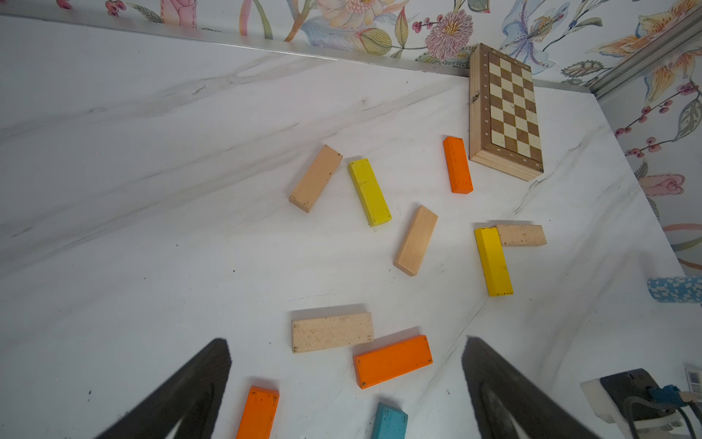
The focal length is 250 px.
Give the distance from the end effector fingertips to the orange block at (398,359). (in centimeters)
Answer: 21.1 cm.
Give the distance from the end effector fingertips to the broad beige block at (325,333). (in centimeters)
Answer: 18.2 cm.
Give the distance from the end effector fingertips to the yellow block at (369,191). (in centimeters)
Answer: 24.9 cm.
